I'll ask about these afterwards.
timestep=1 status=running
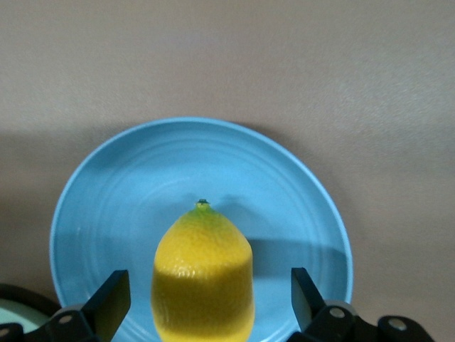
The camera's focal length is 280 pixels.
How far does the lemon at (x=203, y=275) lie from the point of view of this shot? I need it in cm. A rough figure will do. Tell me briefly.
Roughly 13 cm.
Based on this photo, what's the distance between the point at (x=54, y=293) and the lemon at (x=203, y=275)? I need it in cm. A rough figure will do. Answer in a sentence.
I get 16 cm.
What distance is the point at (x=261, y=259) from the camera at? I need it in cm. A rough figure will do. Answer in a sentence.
I'd estimate 18 cm.
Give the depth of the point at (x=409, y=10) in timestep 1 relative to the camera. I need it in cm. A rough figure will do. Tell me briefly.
Maybe 16 cm.
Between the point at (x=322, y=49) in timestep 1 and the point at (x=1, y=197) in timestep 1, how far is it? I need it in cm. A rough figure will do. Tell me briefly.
Close to 26 cm.
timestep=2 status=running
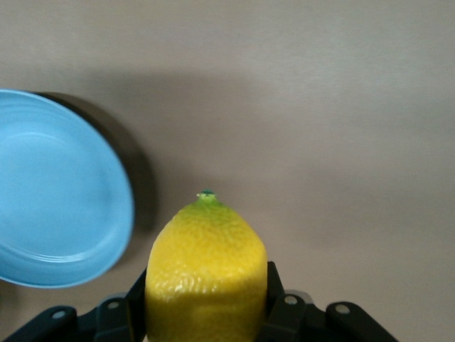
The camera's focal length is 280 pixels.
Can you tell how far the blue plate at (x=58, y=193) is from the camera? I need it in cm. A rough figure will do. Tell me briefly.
Looks like 26 cm.
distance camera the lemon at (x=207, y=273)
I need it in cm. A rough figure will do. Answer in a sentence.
The depth is 11 cm.
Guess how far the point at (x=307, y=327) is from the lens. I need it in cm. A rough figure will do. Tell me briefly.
About 10 cm.
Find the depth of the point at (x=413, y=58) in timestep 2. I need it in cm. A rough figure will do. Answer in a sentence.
The camera is 23 cm from the point at (x=413, y=58) in timestep 2.
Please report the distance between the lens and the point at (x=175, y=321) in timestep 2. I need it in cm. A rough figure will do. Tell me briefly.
Close to 10 cm.
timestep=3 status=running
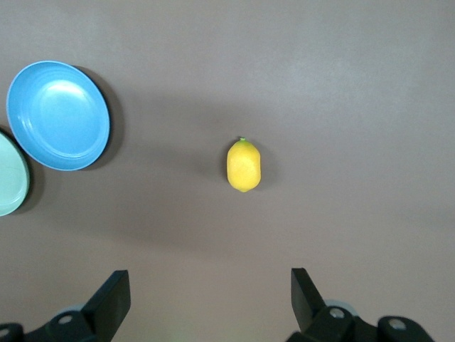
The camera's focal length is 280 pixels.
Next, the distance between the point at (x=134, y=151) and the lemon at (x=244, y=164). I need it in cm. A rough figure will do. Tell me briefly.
roughly 22 cm
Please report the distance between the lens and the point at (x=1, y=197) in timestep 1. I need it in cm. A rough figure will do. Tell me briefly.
Estimated at 21 cm.
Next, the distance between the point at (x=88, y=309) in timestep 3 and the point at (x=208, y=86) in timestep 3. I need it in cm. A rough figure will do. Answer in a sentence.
I get 42 cm.
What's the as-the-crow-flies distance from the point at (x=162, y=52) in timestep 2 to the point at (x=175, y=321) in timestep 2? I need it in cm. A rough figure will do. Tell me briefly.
Best guess: 21 cm.
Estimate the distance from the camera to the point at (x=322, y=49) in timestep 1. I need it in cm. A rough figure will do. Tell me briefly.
About 17 cm from the camera.
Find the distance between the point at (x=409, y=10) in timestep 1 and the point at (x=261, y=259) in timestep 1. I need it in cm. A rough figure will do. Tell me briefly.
Approximately 17 cm.
